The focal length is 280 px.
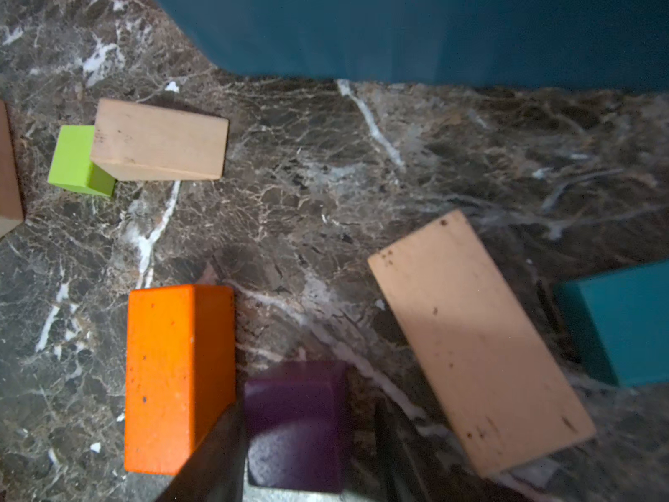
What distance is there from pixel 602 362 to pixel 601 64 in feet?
0.27

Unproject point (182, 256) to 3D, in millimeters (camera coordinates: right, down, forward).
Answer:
(-75, 3, 130)

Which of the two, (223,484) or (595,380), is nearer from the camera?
(223,484)

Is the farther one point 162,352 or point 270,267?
point 270,267

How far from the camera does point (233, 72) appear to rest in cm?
12.9

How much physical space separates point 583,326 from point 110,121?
19.7 cm

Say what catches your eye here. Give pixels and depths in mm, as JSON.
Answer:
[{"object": "orange block", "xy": [179, 377], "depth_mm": 90}, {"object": "lone brick", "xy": [294, 426], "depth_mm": 82}]

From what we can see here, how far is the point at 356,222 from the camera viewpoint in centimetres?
11.8

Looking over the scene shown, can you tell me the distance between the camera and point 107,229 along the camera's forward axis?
0.14 meters

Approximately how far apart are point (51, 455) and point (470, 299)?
0.21 metres

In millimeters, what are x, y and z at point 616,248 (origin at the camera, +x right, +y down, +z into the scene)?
(91, -1, 101)

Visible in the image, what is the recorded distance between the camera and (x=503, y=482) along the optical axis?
0.10 m

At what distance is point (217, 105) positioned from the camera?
13.9 cm

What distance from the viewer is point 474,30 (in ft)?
0.28

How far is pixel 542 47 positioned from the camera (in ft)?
0.29

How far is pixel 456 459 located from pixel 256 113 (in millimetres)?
155

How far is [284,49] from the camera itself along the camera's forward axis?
0.353 ft

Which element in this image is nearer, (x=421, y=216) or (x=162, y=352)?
(x=162, y=352)
